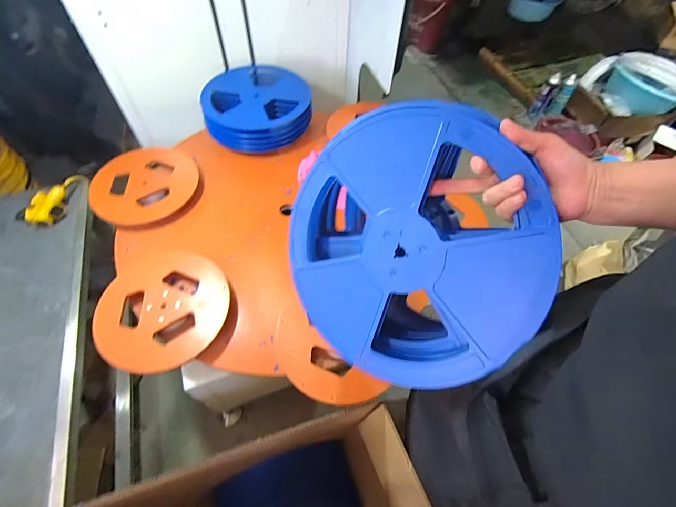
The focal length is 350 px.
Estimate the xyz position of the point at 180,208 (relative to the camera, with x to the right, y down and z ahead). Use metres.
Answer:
(-0.412, -0.118, 0.928)

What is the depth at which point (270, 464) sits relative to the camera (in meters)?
0.813

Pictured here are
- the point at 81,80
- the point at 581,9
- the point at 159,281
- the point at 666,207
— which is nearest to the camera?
the point at 666,207

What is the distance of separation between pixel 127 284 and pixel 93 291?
0.663m

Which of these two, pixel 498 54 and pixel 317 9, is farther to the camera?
pixel 498 54

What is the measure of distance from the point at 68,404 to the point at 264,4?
3.880ft

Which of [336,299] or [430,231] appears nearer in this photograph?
[430,231]

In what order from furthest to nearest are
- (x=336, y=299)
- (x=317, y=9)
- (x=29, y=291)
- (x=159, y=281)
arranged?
(x=317, y=9), (x=29, y=291), (x=159, y=281), (x=336, y=299)

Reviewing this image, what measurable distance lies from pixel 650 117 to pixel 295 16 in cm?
181.4

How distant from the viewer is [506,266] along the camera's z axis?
1.230ft

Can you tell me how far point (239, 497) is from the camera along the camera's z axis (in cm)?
76.0

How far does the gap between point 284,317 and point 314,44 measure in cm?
99.7

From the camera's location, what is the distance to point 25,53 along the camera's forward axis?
1.387 m

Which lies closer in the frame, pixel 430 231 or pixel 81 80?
pixel 430 231

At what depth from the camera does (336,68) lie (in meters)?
1.343

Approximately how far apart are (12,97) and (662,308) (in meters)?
2.176

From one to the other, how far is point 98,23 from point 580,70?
2.561m

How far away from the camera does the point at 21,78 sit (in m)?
1.466

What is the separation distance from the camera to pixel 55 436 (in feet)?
2.335

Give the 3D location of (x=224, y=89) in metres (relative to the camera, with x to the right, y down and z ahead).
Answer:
(-0.341, -0.495, 1.068)

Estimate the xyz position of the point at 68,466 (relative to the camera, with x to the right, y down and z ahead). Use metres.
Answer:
(-0.521, 0.411, 0.683)

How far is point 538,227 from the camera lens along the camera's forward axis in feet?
1.161

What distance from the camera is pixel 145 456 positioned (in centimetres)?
105.8
